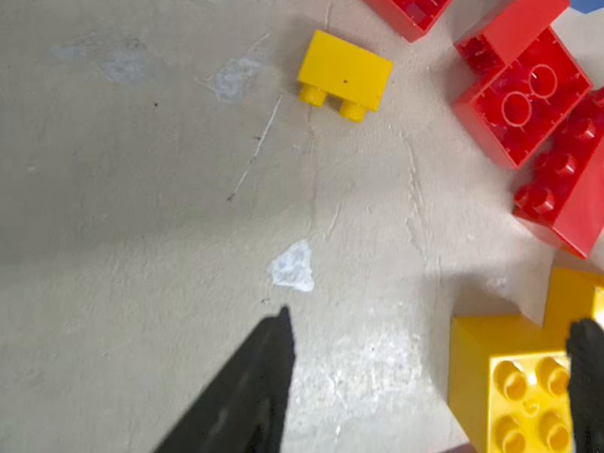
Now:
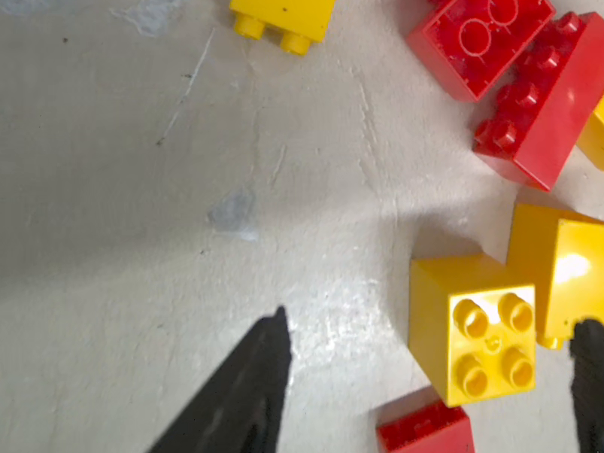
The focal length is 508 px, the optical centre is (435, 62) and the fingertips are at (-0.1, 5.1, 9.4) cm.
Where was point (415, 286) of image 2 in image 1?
[456, 344]
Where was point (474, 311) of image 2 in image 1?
[513, 373]
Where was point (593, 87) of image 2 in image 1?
out of view
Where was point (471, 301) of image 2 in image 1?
[511, 363]
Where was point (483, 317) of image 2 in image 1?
[522, 379]
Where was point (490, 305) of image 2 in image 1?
[528, 368]
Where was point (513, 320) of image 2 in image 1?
[550, 385]
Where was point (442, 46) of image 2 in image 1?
[486, 115]
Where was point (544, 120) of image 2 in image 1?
[581, 189]
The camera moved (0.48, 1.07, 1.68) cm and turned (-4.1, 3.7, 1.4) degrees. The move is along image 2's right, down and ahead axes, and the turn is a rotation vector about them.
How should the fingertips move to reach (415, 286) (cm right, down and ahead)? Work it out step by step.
Match in image 1: (456, 344)
Lens distortion: small
With the camera's turn undone = (456, 344) rotated by (4.1, -3.7, -1.4) degrees = (429, 298)
Shift in x = 429 − 415 = 14 px
Pixels from centre = 429 − 435 = -6 px
Depth = (focal length × move right − pixels from centre × move ahead) / shift = (508 × 0.48 − (-6) × 1.68) / 14 = (243.84 − (-10.08)) / 14 = 253.92 / 14 = 18.1 cm
Right of the camera ≈ -0.7 cm
Down from the camera ≈ 7.5 cm
From the fingertips = (right, down, depth) − fingertips = (-0.7, 7.5, 18.1) − (-0.1, 5.1, 9.4) = (-0.6, 2.4, 8.7) cm
Would closing now pinch that exact spot? no
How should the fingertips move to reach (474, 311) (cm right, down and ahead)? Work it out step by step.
Match in image 1: (513, 373)
Lens distortion: small, but non-square pixels can throw off triangulation
Depth ≈ 15.7 cm
Right of the camera ≈ 1.2 cm
Down from the camera ≈ 7.2 cm
From the fingertips = (right, down, depth) − fingertips = (1.2, 7.2, 15.7) − (-0.1, 5.1, 9.4) = (1.3, 2.1, 6.3) cm
Would closing now pinch that exact spot? no
